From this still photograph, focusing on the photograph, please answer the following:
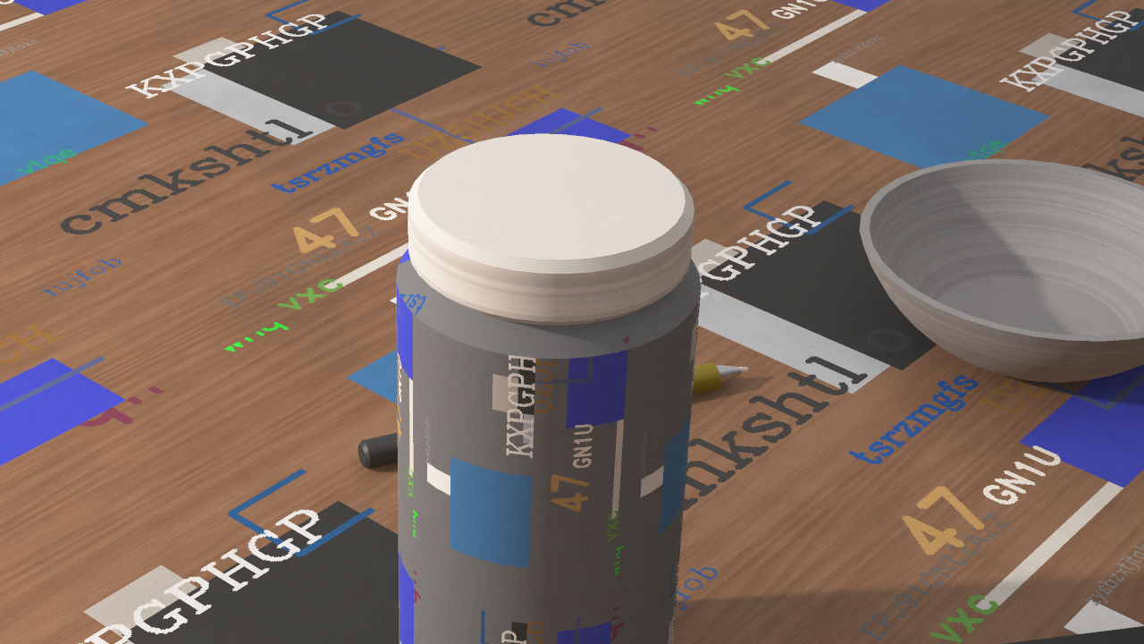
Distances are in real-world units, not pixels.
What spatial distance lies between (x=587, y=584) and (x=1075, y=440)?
214mm

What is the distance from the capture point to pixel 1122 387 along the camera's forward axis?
63.2 cm

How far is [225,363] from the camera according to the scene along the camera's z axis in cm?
62.5

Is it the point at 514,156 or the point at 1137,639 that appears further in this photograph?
the point at 1137,639

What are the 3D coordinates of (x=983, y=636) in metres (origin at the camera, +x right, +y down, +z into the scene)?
(0.104, 0.079, 0.530)

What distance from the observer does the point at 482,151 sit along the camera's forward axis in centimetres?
44.9

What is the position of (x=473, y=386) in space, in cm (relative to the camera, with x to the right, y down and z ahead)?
(-2.0, 1.3, 42.5)

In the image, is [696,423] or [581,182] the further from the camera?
[696,423]

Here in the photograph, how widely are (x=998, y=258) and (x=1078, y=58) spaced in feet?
0.62

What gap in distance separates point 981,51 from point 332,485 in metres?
0.38

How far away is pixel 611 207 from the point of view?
42.9 cm

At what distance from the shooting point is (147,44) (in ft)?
2.68

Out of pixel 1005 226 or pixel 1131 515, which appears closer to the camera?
pixel 1131 515

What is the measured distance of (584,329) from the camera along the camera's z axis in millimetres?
419

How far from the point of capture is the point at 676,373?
0.44 meters

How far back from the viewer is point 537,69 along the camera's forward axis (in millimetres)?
811

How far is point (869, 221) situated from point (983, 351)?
0.06m
